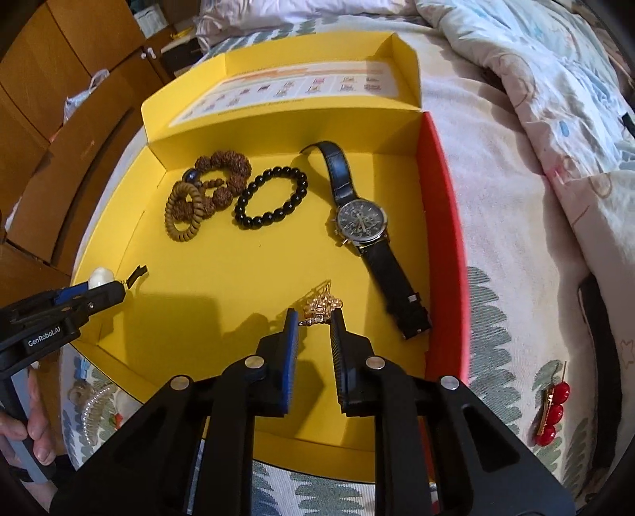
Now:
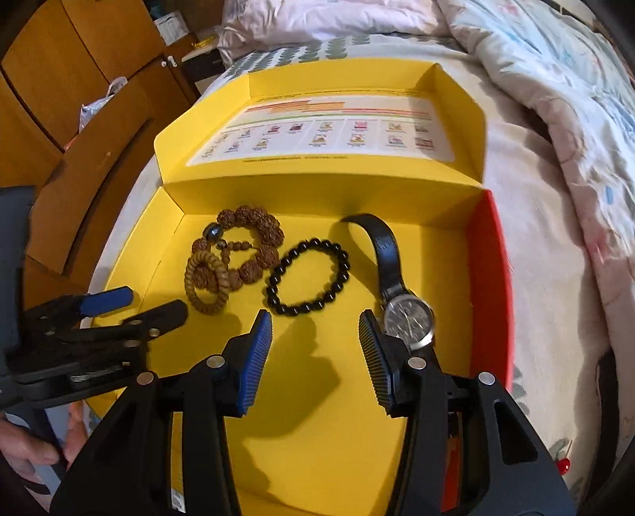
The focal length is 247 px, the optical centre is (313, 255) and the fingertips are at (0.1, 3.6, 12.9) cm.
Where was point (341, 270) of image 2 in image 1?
[300, 186]
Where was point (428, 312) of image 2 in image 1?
[379, 212]
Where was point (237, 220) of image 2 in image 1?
[212, 163]
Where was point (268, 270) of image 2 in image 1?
[237, 197]
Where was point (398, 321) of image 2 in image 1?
[351, 220]
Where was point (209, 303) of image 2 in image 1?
[185, 230]
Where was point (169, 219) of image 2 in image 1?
[153, 173]
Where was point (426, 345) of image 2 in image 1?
[380, 239]
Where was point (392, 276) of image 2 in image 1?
[344, 186]
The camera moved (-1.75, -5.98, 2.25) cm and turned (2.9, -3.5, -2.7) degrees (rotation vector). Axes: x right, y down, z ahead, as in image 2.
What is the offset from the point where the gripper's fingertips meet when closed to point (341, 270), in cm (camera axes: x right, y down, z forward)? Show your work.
In image 1: (300, 186)
Lens distortion: small
Without the rotation = (300, 186) rotated by (-2.9, 3.5, 2.7) degrees = (318, 199)
Parallax in y = 199 - 270 = -71 px
Pixels from centre = 199 - 255 = -56 px
Depth = (focal length * move down - pixels from centre * move ahead) / parallax = (247 * (-5.98) - (-56) * 2.25) / (-71) = (-1477.06 - (-126)) / (-71) = -1351.06 / (-71) = 19.0 cm
Right of the camera = (x - centre x) * depth / focal length = (341 - 313) * 19.0 / 247 = 2.2 cm
Down from the camera = (y - centre y) * depth / focal length = (270 - 255) * 19.0 / 247 = 1.2 cm
Offset = (right, down, depth) - fingertips = (2.2, 1.2, 19.0) - (0.1, 3.6, 12.9) = (2.1, -2.4, 6.1) cm
If I closed now, would that point be between the fingertips? no
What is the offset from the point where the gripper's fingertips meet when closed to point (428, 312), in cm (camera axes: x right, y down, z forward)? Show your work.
In image 1: (379, 212)
Lens distortion: too large to triangulate
Estimated depth ≈ 15.3 cm
Right of the camera ≈ 7.9 cm
Down from the camera ≈ 4.0 cm
Offset = (right, down, depth) - fingertips = (7.9, 4.0, 15.3) - (0.1, 3.6, 12.9) = (7.8, 0.4, 2.4) cm
If I closed now, would that point be between the fingertips? no
